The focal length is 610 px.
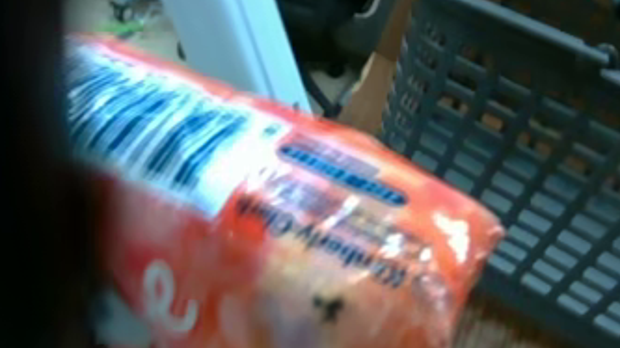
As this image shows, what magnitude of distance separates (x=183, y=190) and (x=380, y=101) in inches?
28.59

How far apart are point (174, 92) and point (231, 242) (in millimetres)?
29

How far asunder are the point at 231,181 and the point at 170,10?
0.290 m

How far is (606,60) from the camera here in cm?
41.5

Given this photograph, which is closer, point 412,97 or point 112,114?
point 112,114

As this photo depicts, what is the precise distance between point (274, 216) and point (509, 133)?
1.480ft

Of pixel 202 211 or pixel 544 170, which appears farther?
pixel 544 170

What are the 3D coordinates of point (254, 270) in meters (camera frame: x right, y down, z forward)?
(-0.006, 0.011, 0.069)

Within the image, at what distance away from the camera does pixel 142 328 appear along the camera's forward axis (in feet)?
0.268

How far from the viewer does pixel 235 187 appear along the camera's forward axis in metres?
0.075

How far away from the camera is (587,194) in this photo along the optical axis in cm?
48.1

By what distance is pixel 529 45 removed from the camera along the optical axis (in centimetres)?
43.7

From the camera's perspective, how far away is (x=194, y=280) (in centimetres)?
7.3

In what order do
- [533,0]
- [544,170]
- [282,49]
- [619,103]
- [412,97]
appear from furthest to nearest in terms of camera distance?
1. [533,0]
2. [412,97]
3. [544,170]
4. [619,103]
5. [282,49]

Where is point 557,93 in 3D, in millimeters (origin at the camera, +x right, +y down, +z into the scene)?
(180, -58, 447)

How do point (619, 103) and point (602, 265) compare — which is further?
point (602, 265)

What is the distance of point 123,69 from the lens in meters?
0.092

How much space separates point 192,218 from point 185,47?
0.951ft

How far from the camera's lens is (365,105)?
77.7 centimetres

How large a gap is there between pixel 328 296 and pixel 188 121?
0.033 m

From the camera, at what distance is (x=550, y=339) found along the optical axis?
0.597 metres

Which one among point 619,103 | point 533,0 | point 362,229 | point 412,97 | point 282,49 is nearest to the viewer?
point 362,229

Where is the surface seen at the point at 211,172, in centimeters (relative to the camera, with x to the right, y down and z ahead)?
(-1.3, 0.0, 7.7)
